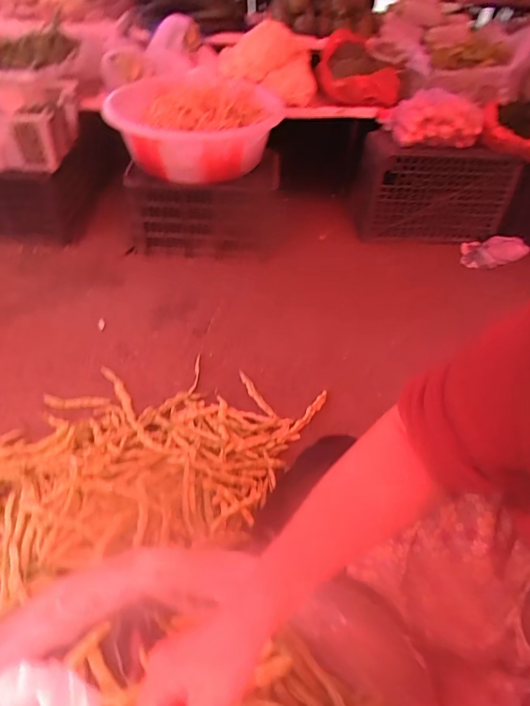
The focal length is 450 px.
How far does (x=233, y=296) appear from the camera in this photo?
56.69 inches

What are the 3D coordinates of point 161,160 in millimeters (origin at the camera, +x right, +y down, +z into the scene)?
(-285, -533, 1238)

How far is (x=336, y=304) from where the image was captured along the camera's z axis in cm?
161.7

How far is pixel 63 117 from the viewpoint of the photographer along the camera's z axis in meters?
1.38

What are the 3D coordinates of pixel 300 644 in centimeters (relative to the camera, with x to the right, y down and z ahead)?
(3.8, 32.0, 49.0)

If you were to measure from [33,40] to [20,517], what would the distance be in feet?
4.75

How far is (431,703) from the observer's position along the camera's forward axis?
452 mm

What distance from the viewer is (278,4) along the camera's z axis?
7.055 feet

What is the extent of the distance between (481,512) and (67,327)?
116.0cm

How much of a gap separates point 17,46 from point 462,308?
172.5 centimetres

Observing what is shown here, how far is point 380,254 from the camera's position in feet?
5.45

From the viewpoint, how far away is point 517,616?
1.369 ft

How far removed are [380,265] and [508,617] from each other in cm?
138.9

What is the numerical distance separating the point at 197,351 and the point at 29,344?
46.5 centimetres

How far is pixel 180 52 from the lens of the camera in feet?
5.24

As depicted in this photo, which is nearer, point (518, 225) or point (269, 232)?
point (269, 232)

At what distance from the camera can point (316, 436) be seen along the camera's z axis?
3.520 ft

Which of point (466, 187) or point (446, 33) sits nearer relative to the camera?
point (466, 187)

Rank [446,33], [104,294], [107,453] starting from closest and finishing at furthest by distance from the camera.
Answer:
[107,453]
[104,294]
[446,33]

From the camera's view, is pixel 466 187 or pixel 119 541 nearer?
pixel 119 541

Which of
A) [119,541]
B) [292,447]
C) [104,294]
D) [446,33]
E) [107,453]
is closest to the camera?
[119,541]

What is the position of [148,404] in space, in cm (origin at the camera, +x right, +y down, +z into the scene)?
(-28.7, 12.7, 110.3)

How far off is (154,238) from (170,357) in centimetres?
47.9
